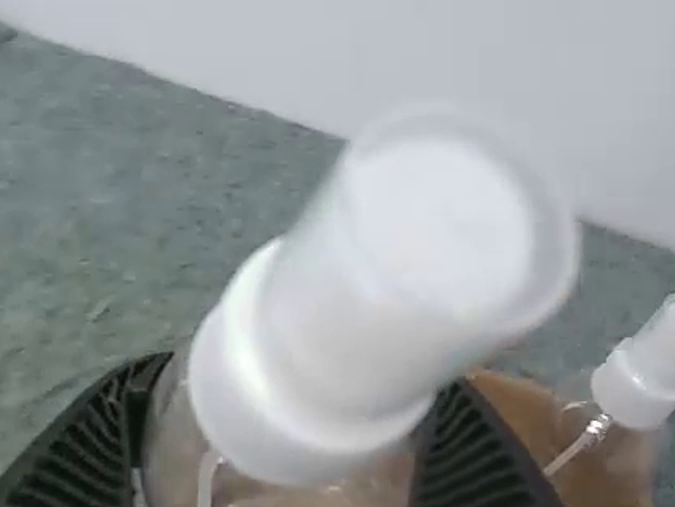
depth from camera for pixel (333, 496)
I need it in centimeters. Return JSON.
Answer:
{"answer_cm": 11}
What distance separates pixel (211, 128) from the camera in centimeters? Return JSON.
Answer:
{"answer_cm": 52}
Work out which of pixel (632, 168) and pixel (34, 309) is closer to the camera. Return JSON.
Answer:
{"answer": "pixel (34, 309)"}
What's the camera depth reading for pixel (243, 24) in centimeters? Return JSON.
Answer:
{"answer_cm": 56}
